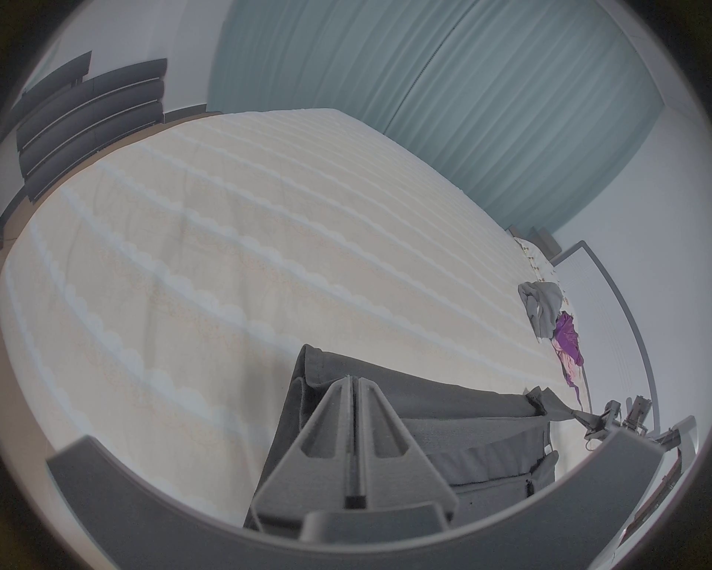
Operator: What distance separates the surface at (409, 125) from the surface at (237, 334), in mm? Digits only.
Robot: 1524
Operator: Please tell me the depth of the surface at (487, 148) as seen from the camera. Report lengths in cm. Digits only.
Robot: 101.2
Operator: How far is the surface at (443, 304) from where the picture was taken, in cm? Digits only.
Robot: 29.5
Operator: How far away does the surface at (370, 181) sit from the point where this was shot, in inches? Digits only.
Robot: 16.3
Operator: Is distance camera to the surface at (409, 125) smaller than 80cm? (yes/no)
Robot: no
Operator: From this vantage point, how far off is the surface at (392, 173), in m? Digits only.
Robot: 0.530
